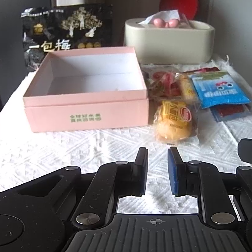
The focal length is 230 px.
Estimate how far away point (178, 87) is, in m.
0.457
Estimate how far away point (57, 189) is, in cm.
7.4
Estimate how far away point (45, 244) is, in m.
0.046
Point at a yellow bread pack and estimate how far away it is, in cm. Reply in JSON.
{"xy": [174, 121], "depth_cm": 33.5}
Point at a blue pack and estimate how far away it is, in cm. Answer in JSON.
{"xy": [219, 89], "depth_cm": 43.0}
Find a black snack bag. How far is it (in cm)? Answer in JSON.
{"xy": [69, 32], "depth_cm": 52.6}
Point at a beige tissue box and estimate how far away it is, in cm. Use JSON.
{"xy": [170, 42], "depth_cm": 56.6}
